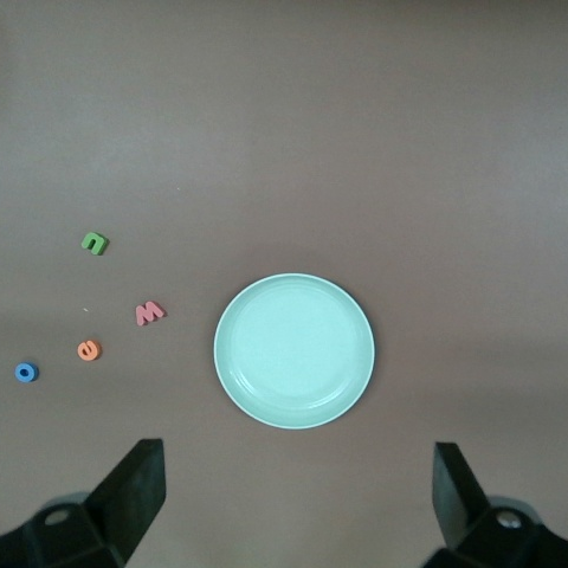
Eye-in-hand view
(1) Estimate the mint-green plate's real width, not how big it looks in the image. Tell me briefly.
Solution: Looks like 19.7 cm.
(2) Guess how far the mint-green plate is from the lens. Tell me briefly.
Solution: 58.3 cm or so.
